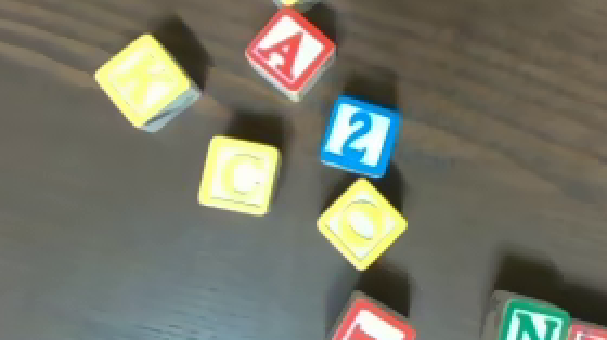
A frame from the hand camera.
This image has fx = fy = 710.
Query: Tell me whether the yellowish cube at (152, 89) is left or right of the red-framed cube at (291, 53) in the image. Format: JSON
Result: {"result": "left"}
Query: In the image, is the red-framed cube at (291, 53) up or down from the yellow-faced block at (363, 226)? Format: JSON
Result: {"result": "up"}
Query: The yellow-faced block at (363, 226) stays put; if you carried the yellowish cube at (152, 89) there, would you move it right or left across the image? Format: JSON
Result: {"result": "right"}
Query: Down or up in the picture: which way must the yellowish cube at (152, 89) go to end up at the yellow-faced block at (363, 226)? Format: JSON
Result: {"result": "down"}
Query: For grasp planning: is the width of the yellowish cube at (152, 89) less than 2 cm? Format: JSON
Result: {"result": false}
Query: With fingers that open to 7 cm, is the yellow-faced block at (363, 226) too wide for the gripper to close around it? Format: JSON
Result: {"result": false}
